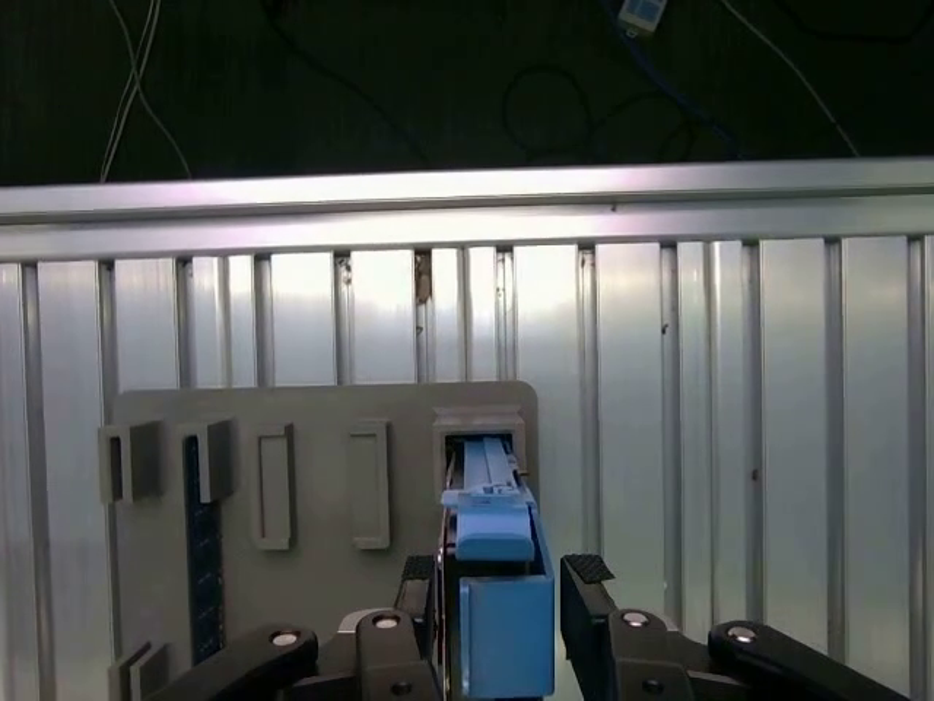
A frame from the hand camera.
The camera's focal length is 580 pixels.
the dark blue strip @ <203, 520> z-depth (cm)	26.7
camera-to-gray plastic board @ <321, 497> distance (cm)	27.9
